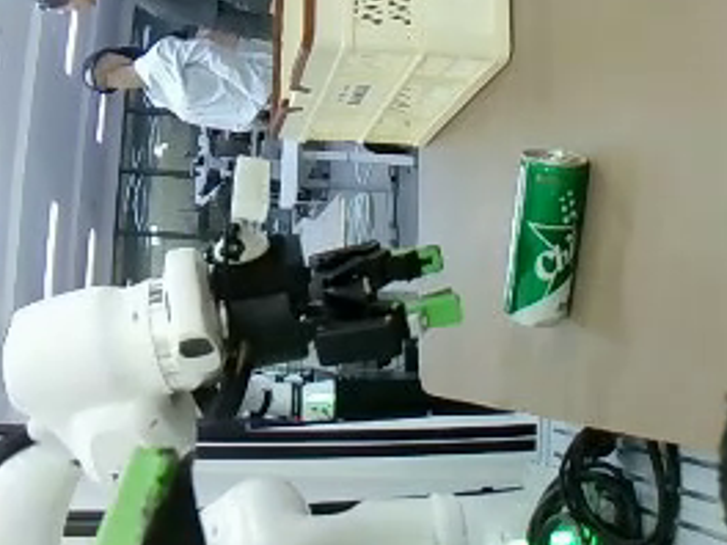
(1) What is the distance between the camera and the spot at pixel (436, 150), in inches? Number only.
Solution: 48.6
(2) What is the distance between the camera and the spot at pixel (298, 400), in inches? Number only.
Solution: 129.9
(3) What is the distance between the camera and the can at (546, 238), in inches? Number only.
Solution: 30.1
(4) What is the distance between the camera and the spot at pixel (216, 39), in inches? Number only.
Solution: 162.2
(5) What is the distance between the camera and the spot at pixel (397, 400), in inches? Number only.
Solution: 135.3
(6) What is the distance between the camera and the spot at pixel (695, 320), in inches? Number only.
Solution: 22.8
